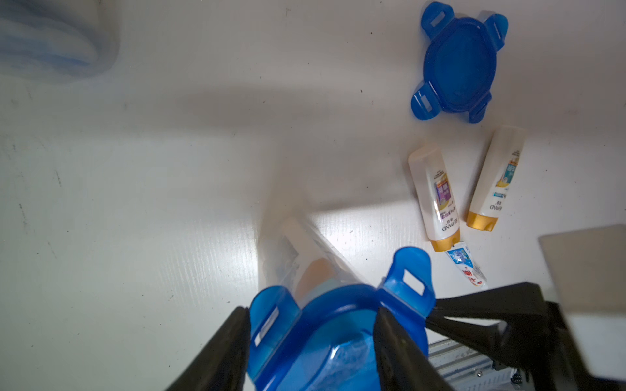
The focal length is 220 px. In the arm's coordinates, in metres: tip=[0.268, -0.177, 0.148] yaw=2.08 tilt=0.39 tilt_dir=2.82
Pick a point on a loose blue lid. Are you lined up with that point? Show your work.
Loose blue lid: pixel (457, 64)
Where the gripper would land: (273, 219)
Gap right in the picture ≈ 0.194 m
Gap up in the picture ≈ 0.146 m
Picture right, in the arm's axes = (cos(yaw), sin(yaw)) = (cos(2.08), sin(2.08)) = (-0.487, 0.873)
Picture up, in the arm's axes = (-sin(yaw), cos(yaw)) = (-0.873, -0.487)
Move = gap right × picture right + gap up × picture up = 0.194 × (-0.487, 0.873) + 0.146 × (-0.873, -0.487) = (-0.222, 0.098) m
New position = tip + move = (0.268, -0.177) + (-0.222, 0.098) = (0.046, -0.079) m
Length of the move = √((-0.222)² + 0.098²) = 0.243 m
Lined up (within 0.02 m)? 0.243 ≥ 0.02, so no
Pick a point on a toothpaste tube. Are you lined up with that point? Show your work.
Toothpaste tube: pixel (465, 267)
Where the gripper would land: (273, 219)
Gap right in the picture ≈ 0.248 m
Gap up in the picture ≈ -0.080 m
Picture right, in the arm's axes = (cos(yaw), sin(yaw)) = (cos(2.08), sin(2.08)) = (-0.487, 0.873)
Picture up, in the arm's axes = (-sin(yaw), cos(yaw)) = (-0.873, -0.487)
Move = gap right × picture right + gap up × picture up = 0.248 × (-0.487, 0.873) + (-0.080) × (-0.873, -0.487) = (-0.051, 0.255) m
New position = tip + move = (0.268, -0.177) + (-0.051, 0.255) = (0.217, 0.078) m
Length of the move = √((-0.051)² + 0.255²) = 0.260 m
Lined up (within 0.02 m)? 0.260 ≥ 0.02, so no
